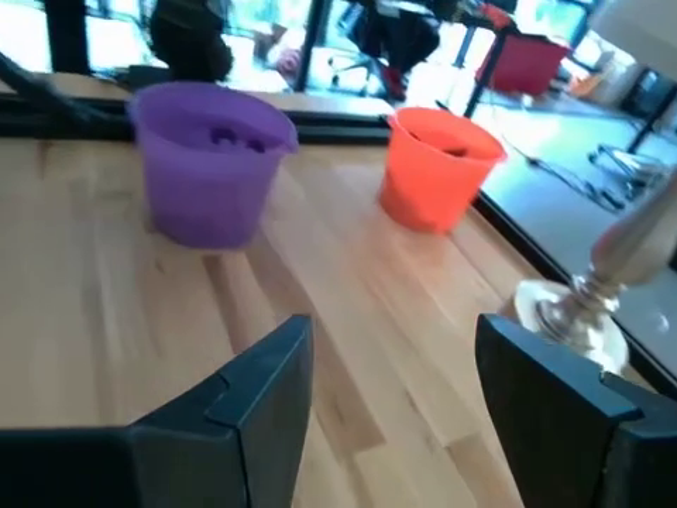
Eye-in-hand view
How far are the pincers' tips from the purple cup? Roughly is fine.

Around 0.32 metres

